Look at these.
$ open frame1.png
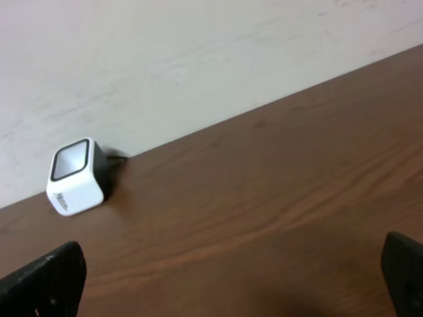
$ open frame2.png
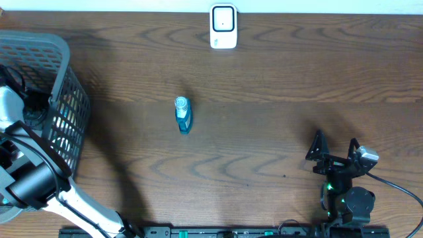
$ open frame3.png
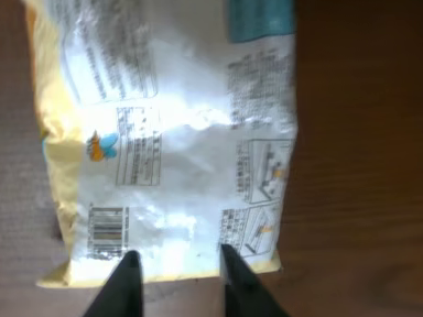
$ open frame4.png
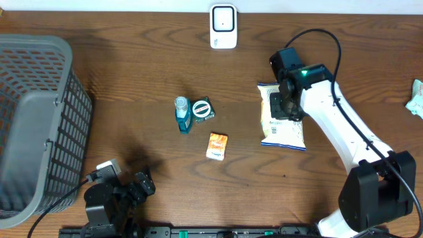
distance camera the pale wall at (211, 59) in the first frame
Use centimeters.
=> Looks like 54.9 cm.
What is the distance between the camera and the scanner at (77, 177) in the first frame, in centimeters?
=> 48.6 cm from the camera.
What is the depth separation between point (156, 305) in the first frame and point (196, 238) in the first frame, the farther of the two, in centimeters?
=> Roughly 5.7 cm.
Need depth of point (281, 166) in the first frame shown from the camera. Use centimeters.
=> Roughly 40.9 cm.
